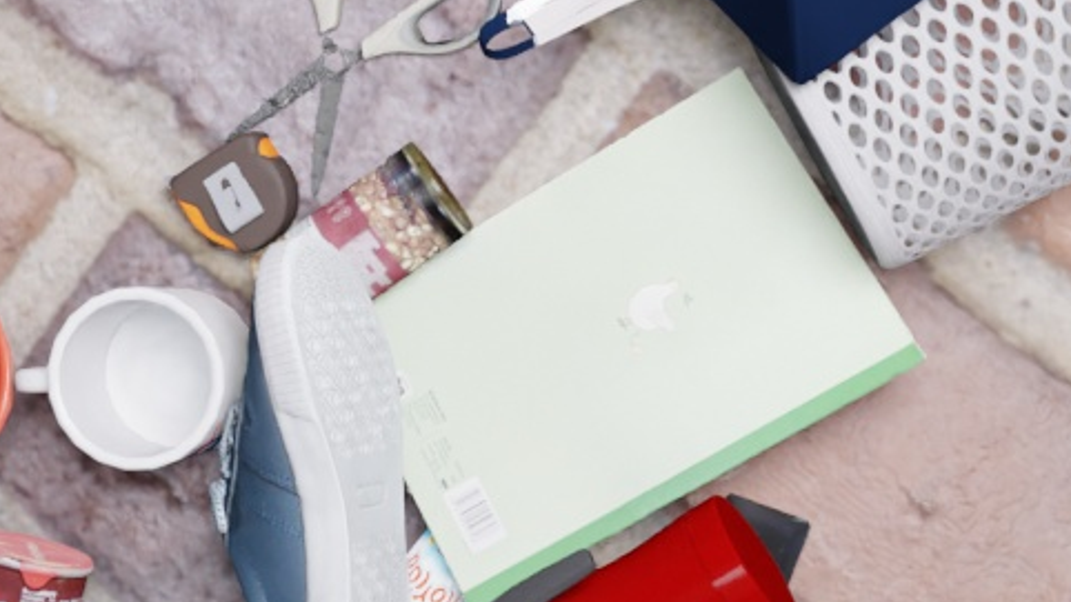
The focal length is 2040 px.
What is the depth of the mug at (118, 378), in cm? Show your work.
Edges: (15, 375), (244, 375)
Physical size ≈ 11.9 cm
Apparent size = 244 - 15 = 229 px
Distance from the camera = focal length × physical size / apparent size = 2040 × 11.9 / 229 = 106.0 cm
